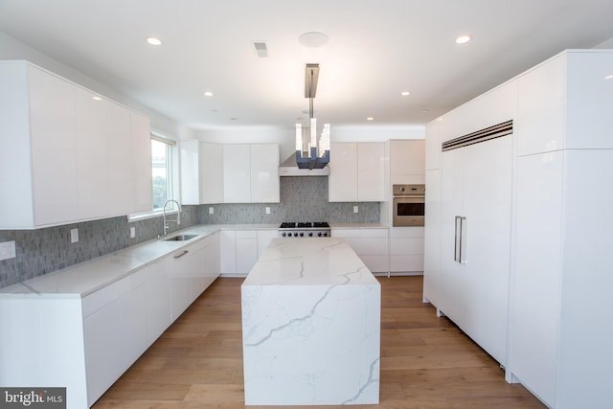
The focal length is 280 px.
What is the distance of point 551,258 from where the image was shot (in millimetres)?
1761

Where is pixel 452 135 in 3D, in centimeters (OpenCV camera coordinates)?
(149, -71, 290)

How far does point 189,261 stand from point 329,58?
274 cm

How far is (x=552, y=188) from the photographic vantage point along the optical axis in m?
1.75

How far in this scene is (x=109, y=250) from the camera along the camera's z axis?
2.85m

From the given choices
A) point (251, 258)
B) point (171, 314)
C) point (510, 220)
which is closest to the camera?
point (510, 220)

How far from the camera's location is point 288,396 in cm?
190

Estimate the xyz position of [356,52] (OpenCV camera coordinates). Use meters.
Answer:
(0.40, -1.21, 2.25)

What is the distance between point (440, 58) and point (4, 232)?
11.2 ft

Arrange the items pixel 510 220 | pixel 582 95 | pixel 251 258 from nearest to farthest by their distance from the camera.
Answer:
pixel 582 95
pixel 510 220
pixel 251 258

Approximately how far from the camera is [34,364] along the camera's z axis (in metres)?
1.77

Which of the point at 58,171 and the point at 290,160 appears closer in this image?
the point at 58,171

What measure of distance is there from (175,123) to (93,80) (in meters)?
1.80

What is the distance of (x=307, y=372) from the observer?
1.88m

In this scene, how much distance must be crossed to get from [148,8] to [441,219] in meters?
3.12

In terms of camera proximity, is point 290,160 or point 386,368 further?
point 290,160

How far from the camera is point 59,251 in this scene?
2.25m

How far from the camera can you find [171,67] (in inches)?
98.0

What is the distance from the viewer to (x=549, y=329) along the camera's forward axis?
178 centimetres

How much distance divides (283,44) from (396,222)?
11.1 ft

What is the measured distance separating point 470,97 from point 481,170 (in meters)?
1.45

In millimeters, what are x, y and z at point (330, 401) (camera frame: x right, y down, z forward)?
(164, 1327, 1908)

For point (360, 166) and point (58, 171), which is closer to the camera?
point (58, 171)
